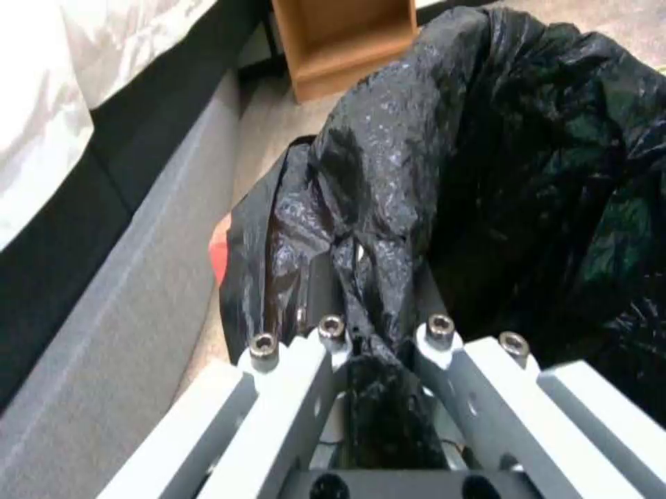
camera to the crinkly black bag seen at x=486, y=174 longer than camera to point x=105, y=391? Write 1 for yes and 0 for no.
0
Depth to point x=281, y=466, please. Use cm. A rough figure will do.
7
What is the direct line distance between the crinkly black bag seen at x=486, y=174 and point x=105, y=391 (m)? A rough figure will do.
0.44
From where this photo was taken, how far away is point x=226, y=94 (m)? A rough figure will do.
0.95
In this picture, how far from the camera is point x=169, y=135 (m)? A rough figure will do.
0.60
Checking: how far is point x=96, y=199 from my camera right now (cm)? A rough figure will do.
43
